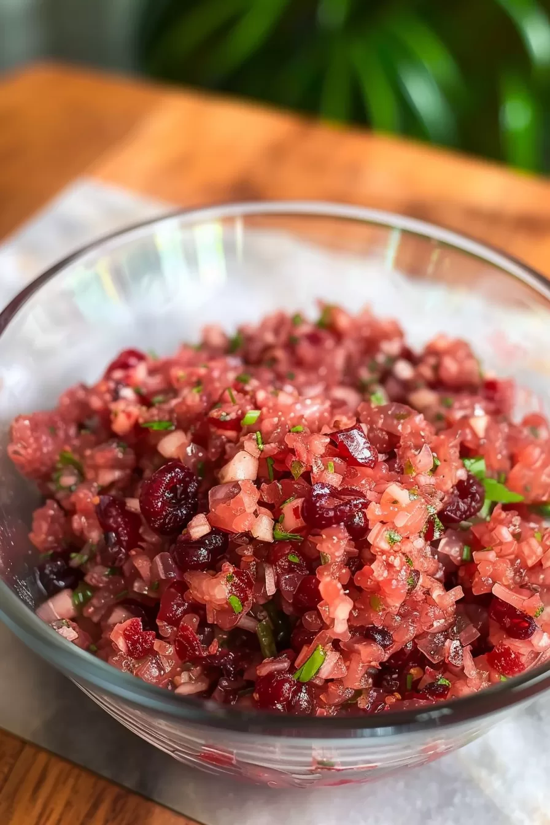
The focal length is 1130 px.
<question>Camera distance of the surface at (541,387)?</question>
<answer>approximately 0.293 m</answer>
<question>The surface at (325,289) and the dark red cranberry located at (169,498): which of them is farther from the lens?</question>
<answer>the surface at (325,289)</answer>
<question>How far away from the viewer does the surface at (170,621) sit?</question>
<answer>approximately 0.236 m</answer>
<question>In this image, is the surface at (359,492) over 0.4 m away from the camera?</question>
<answer>nope</answer>
<question>how far is it the surface at (541,387) to the dark red cranberry located at (169,498)</question>
<answer>approximately 0.108 m</answer>
